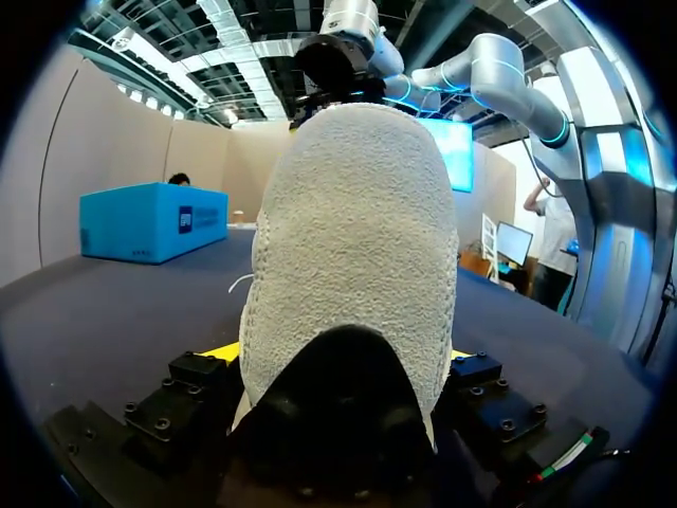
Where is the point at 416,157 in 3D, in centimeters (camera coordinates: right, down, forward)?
(2.3, -2.9, 5.6)

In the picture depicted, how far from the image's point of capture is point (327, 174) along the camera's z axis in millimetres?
57

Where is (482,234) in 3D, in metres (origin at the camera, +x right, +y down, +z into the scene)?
(1.580, -0.269, 2.043)

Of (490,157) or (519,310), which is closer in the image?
(519,310)

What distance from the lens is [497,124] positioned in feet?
9.266

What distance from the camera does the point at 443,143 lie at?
160.6 cm

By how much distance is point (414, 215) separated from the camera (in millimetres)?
56

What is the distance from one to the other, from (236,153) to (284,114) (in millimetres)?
3262

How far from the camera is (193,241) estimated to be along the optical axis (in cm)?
42.3

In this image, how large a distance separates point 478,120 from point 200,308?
16.714 feet

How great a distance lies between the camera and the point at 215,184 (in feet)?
7.440

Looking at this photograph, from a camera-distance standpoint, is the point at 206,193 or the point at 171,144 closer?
the point at 206,193

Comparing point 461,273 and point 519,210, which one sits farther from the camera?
point 519,210

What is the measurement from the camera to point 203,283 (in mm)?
255

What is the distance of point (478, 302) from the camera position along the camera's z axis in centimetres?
27.0

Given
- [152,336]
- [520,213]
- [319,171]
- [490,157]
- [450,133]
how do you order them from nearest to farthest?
[319,171] → [152,336] → [450,133] → [490,157] → [520,213]

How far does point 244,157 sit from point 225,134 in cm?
43.9

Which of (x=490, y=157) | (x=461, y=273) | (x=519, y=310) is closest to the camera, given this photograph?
(x=519, y=310)

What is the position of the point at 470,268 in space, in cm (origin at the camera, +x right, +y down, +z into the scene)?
(105.4, 7.1, 154.6)

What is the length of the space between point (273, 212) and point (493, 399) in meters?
0.093

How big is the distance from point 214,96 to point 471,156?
571.0 centimetres

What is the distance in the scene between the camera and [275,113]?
4531 millimetres

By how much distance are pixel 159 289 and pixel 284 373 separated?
256mm
